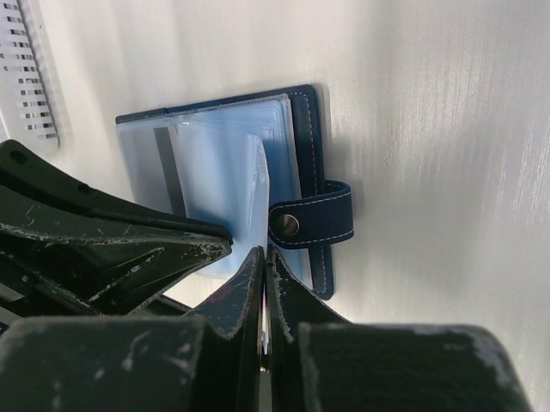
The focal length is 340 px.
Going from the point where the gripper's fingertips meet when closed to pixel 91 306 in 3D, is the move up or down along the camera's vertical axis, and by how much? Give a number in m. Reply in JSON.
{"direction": "down", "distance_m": 0.032}

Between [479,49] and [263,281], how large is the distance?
0.100 meters

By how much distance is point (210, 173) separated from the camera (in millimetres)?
186

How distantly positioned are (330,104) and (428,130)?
0.041 m

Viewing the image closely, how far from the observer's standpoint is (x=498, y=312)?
0.124 m

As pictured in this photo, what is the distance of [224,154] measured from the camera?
0.177 metres

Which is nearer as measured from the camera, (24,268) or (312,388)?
(312,388)

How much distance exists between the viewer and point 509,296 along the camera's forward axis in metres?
0.120

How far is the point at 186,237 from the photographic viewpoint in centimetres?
17.9

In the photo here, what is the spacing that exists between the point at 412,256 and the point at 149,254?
130 millimetres

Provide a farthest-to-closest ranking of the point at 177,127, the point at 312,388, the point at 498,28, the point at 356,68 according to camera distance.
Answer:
the point at 177,127
the point at 356,68
the point at 498,28
the point at 312,388

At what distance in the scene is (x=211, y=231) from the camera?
18.7 centimetres

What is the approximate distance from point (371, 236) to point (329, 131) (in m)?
0.049

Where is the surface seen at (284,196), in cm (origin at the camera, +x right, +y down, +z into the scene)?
(0.5, -0.6, 16.1)

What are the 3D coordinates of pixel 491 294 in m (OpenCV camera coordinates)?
(0.081, 0.032, 0.124)

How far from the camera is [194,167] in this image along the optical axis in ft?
0.632

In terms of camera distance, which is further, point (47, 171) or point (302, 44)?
point (47, 171)

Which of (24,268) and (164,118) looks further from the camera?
(164,118)

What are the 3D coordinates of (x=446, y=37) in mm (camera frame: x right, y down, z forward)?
(56, -56, 109)

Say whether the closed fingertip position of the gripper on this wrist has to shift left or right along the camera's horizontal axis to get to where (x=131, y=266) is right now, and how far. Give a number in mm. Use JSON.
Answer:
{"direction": "left", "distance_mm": 73}

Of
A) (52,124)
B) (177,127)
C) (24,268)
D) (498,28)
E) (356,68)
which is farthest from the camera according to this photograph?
(52,124)

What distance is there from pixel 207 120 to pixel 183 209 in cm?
6.2

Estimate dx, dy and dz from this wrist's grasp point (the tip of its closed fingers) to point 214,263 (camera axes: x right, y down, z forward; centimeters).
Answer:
(-3.4, 1.4, 5.9)

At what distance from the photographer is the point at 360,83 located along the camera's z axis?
5.13 inches

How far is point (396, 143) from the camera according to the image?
12.9cm

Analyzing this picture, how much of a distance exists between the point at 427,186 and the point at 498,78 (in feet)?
0.135

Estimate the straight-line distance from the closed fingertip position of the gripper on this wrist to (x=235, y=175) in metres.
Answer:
0.050
